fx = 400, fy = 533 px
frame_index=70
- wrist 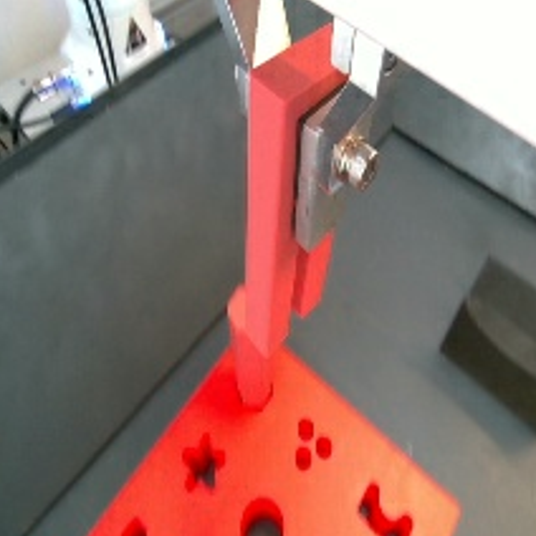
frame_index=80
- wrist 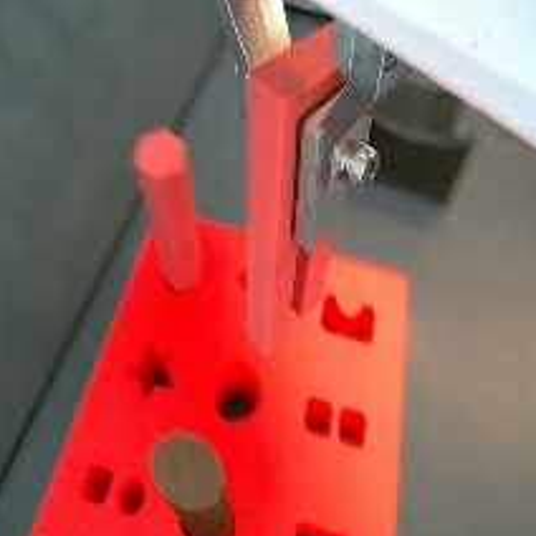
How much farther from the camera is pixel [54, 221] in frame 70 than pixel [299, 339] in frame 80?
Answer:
0.056 meters
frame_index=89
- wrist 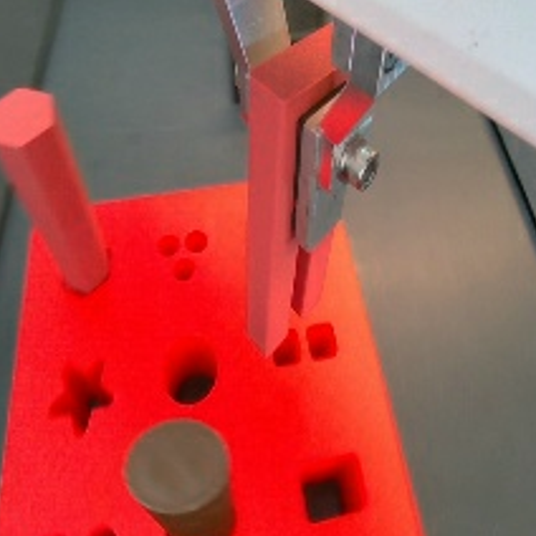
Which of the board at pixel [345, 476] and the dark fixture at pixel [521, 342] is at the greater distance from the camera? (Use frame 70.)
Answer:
The dark fixture
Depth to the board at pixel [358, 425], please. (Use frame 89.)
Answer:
About 0.240 meters
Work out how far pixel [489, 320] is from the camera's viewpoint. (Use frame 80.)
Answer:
About 0.383 meters
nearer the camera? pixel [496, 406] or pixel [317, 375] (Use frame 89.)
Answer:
Pixel [317, 375]
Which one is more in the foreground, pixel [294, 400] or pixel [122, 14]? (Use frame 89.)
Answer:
Pixel [294, 400]
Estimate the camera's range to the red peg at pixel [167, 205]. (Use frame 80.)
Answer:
About 0.267 meters
